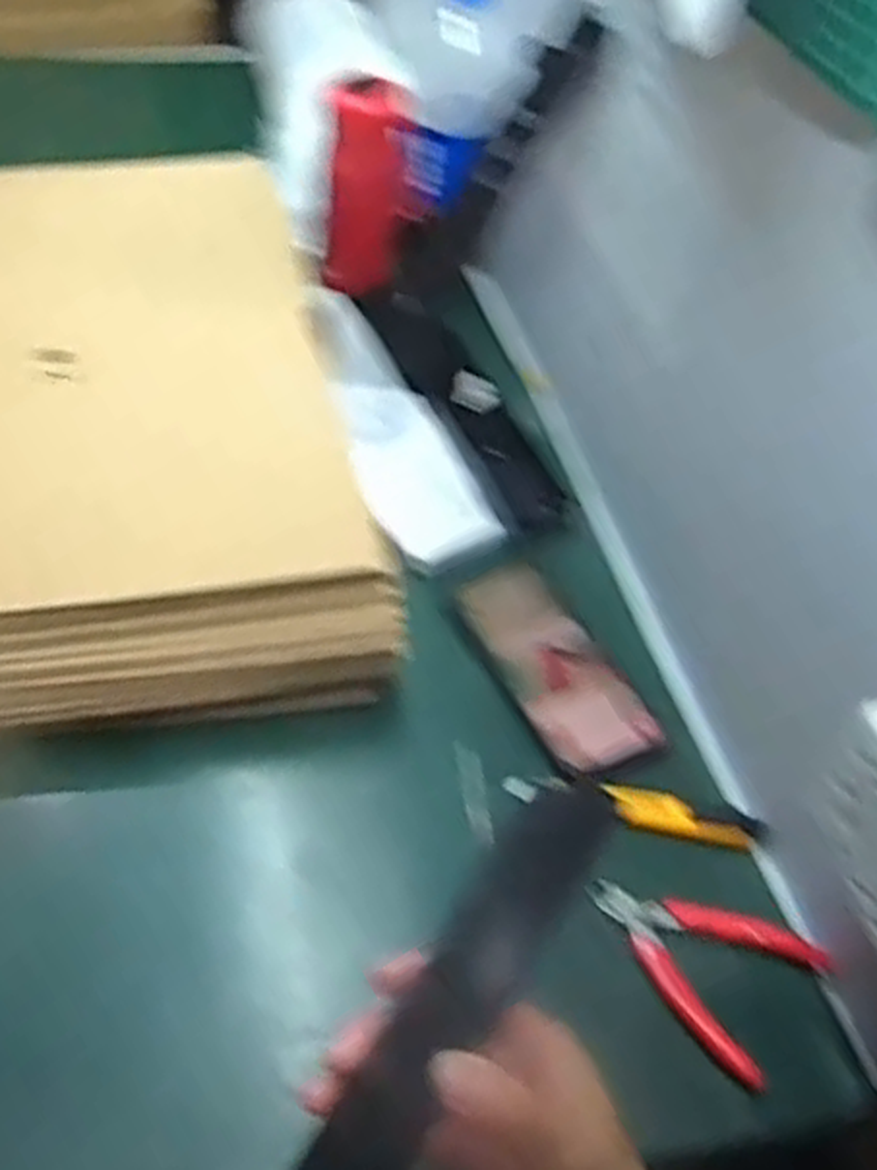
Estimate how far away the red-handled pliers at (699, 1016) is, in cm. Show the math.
Edge pixels: (595, 881), (762, 1093)
Physical size across the view ≈ 14.9 cm
Size in pixels = √((762 − 595)² + (1093 − 881)²) = 270 px
Focal length ≈ 1120 px
Distance = focal length × physical size / size in pixels = 1120 × 14.9 / 270 = 61.8 cm
